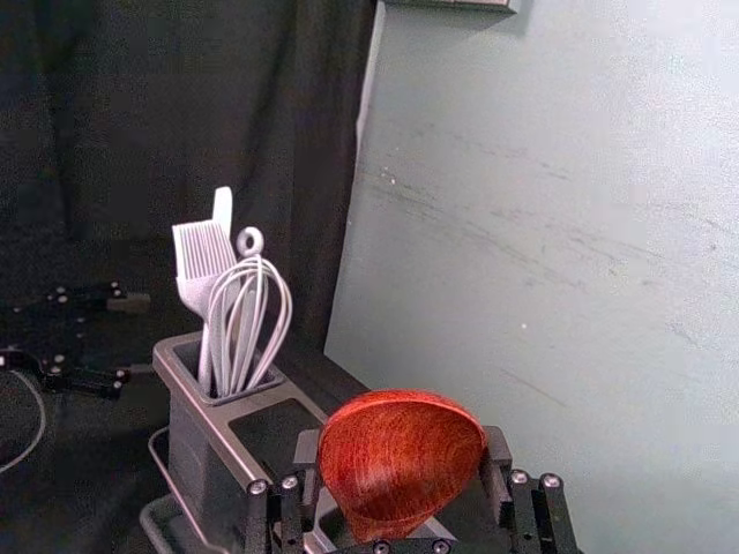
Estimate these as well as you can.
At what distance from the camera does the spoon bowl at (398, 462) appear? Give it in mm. 164 mm.
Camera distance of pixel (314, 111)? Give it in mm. 826 mm.
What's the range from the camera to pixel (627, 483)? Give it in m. 0.657 m.
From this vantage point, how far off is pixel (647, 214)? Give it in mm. 586 mm.
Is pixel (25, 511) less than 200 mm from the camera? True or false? False.
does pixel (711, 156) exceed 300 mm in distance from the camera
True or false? True.
